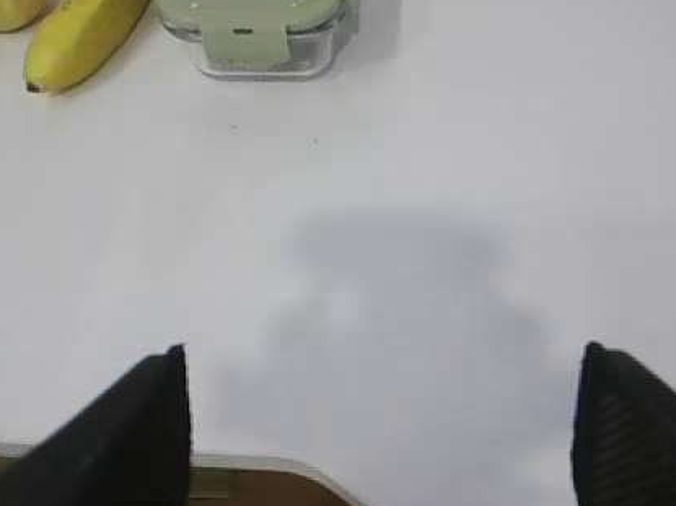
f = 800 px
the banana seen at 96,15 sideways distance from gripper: 15.7 centimeters to the left
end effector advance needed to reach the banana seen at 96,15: 38.3 centimeters
